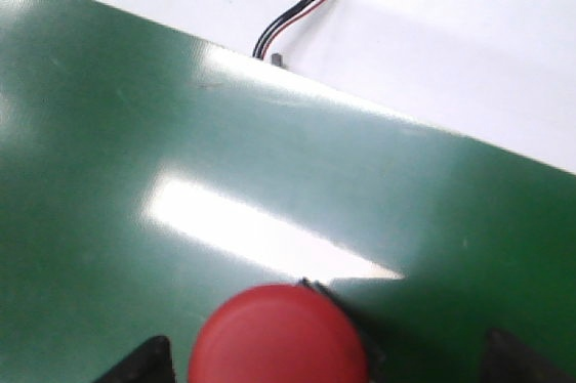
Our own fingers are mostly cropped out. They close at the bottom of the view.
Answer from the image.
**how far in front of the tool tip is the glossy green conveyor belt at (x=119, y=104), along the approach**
10.4 centimetres

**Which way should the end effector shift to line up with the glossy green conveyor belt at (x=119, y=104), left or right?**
left

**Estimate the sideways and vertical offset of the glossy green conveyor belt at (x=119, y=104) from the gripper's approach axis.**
left: 8.3 centimetres and up: 4.9 centimetres

